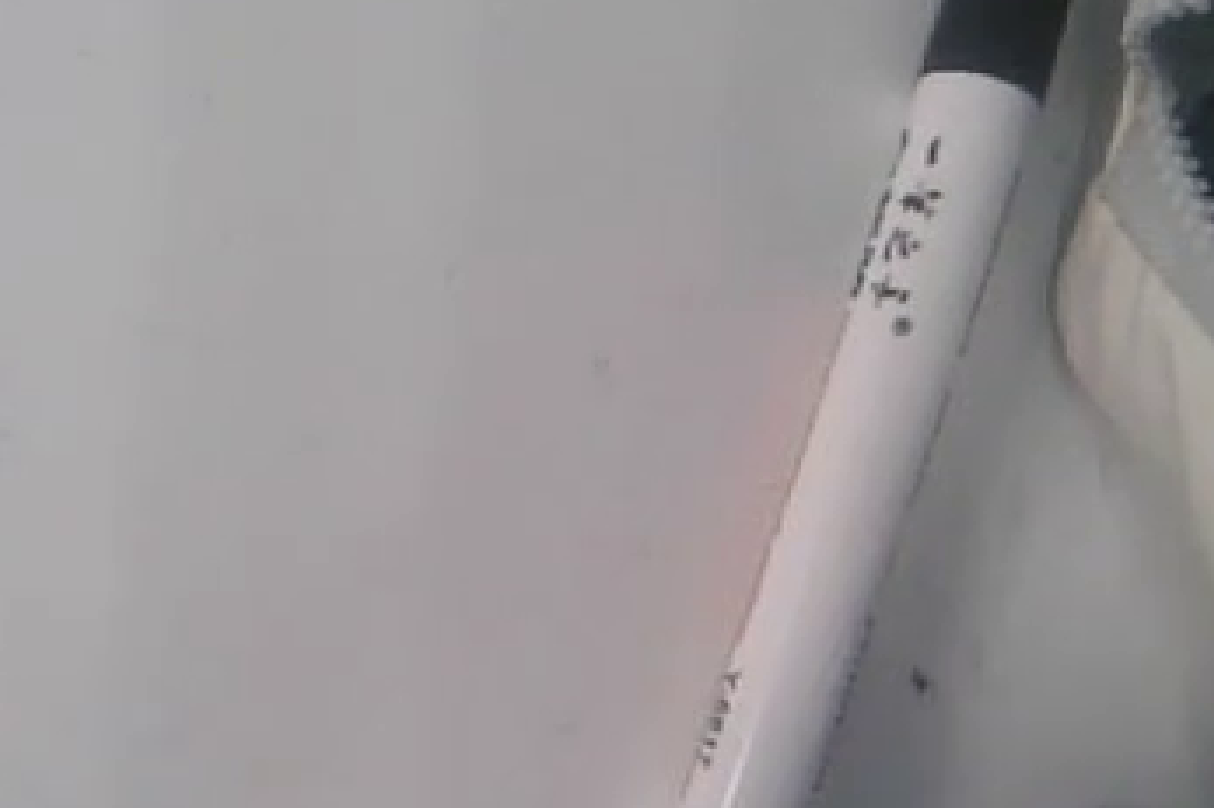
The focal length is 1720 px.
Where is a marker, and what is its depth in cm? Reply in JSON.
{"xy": [869, 452], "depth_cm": 18.6}
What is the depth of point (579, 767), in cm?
19.1
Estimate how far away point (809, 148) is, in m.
0.193
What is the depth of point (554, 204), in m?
0.185
